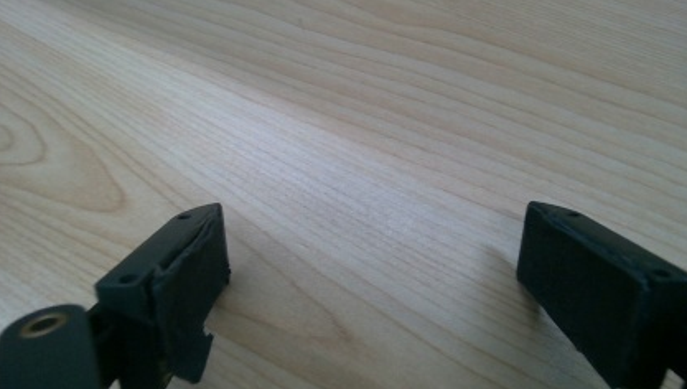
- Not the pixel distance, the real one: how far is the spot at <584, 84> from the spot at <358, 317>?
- 124 mm
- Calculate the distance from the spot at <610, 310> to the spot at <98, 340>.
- 84 mm
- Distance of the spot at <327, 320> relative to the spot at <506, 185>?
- 72 mm
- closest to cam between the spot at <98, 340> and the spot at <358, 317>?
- the spot at <98, 340>
